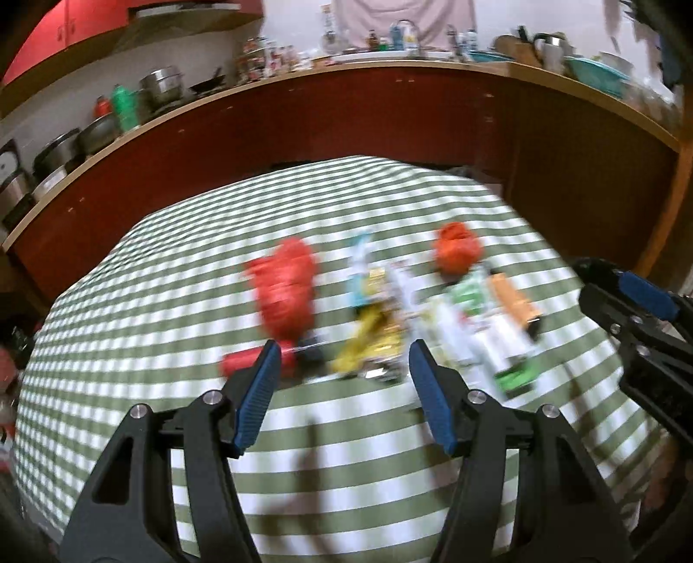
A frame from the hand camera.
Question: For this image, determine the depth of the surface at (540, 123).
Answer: 40 cm, roughly.

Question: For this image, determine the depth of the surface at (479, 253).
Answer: 18 cm, roughly.

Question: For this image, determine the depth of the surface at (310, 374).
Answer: 17 cm, roughly.

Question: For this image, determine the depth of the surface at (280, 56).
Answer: 152 cm, roughly.

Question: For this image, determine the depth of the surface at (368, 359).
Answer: 16 cm, roughly.

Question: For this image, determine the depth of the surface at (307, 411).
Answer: 15 cm, roughly.

